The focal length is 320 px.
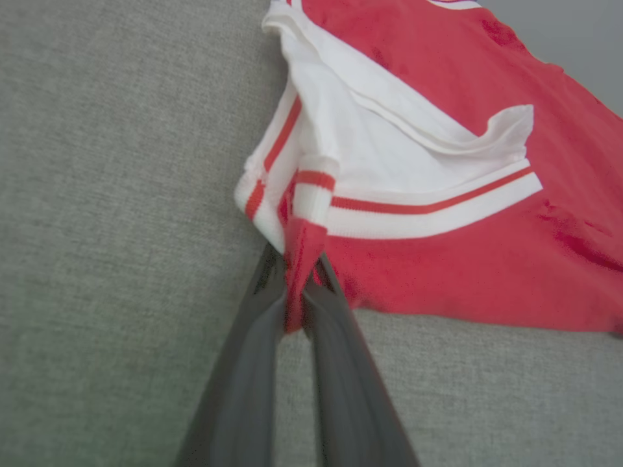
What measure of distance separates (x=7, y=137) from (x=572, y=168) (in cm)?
29.9

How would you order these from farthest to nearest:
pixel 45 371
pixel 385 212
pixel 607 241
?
pixel 607 241 → pixel 385 212 → pixel 45 371

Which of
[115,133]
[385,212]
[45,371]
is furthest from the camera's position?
[385,212]

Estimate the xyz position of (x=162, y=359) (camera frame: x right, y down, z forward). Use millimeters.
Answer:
(-44, 38, 93)

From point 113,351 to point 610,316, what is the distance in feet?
0.766

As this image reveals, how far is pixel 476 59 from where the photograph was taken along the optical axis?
0.216 metres

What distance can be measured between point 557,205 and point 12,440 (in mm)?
247

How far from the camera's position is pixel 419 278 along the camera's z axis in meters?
0.133

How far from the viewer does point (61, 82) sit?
104mm

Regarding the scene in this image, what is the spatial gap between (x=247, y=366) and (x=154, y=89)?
10.9cm

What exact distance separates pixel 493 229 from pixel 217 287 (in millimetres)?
133

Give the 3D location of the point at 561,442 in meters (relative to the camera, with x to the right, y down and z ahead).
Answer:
(0.116, 0.097, 0.146)

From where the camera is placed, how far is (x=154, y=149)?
109mm

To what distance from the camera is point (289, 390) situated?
0.341 ft

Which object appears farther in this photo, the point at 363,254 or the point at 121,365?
the point at 363,254

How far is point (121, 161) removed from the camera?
104 millimetres

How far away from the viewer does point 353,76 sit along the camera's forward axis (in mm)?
139

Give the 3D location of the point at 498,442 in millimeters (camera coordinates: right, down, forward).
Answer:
(77, 86, 131)

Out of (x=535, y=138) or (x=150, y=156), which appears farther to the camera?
(x=535, y=138)

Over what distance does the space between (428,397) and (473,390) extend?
0.024 meters

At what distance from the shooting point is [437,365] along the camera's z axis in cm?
12.8

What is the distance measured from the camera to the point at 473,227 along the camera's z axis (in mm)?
150

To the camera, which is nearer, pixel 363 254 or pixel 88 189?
pixel 88 189
